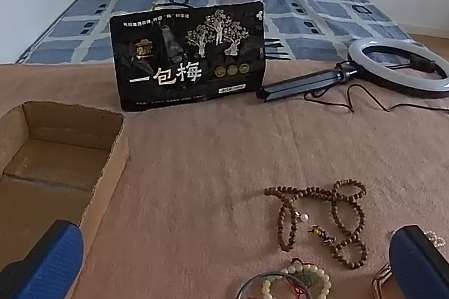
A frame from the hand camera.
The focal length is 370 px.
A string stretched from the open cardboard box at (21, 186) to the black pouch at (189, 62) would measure 30.2 centimetres.
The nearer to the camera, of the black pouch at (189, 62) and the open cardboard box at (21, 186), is the open cardboard box.
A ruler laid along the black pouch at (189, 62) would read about 23.6 centimetres.
